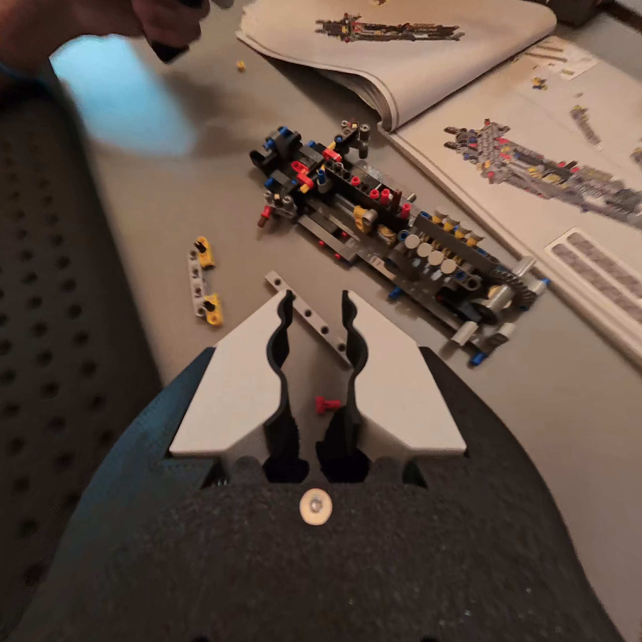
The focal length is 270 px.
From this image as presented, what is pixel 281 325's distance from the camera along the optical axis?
0.342 ft

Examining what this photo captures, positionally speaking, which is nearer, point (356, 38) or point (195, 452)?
point (195, 452)

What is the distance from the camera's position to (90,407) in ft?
0.504

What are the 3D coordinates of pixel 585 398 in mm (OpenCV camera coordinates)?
(153, 45, 155)

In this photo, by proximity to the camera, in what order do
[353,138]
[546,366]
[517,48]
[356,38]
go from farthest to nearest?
[356,38]
[517,48]
[353,138]
[546,366]

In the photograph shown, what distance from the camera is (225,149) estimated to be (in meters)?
0.242

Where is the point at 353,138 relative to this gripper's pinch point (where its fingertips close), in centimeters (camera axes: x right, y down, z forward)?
(2.6, -12.3, 5.2)

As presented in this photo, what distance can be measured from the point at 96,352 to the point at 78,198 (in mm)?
138

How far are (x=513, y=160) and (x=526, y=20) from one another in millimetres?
153

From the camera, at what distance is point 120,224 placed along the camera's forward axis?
22.3cm

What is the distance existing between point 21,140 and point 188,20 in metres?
0.177

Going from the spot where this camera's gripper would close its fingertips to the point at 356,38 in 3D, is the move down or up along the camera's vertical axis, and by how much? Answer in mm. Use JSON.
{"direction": "up", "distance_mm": 266}

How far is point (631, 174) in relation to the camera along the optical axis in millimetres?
196

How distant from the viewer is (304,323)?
7.20 inches

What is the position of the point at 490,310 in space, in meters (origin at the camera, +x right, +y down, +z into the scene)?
(0.098, -0.006, 0.156)

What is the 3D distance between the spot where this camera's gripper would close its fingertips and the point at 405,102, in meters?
0.181

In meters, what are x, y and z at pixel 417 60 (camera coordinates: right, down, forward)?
(0.080, -0.215, 0.223)

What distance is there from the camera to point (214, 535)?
4.6cm

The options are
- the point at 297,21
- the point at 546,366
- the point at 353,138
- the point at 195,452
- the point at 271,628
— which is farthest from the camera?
the point at 297,21

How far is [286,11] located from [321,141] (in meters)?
0.204

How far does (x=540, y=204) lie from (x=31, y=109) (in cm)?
44.3

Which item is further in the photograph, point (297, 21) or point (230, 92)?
point (297, 21)

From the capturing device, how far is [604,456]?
145 millimetres

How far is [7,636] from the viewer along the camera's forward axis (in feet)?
0.401

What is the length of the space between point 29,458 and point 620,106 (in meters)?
0.475

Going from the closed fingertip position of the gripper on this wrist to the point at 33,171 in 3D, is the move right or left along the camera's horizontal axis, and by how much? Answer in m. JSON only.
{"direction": "left", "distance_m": 0.235}

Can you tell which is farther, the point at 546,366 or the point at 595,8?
the point at 595,8
